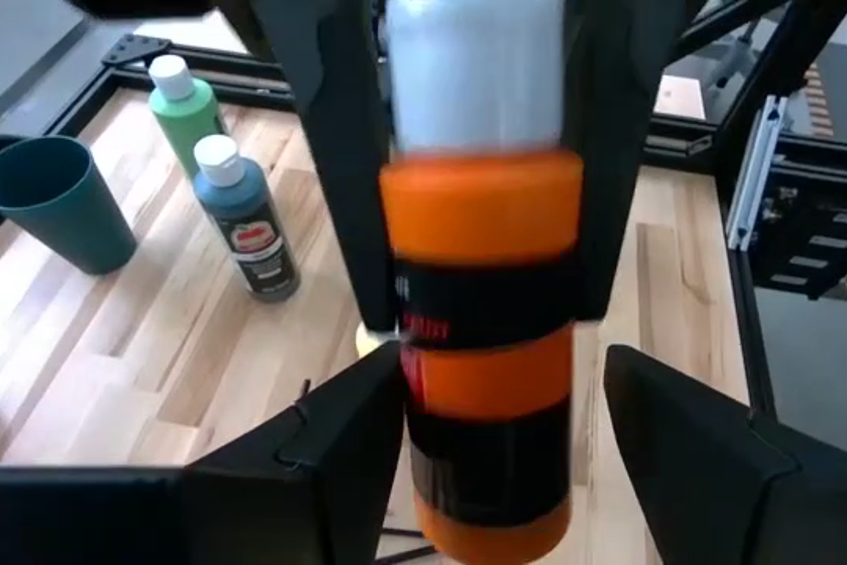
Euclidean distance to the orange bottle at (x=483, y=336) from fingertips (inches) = 1.3
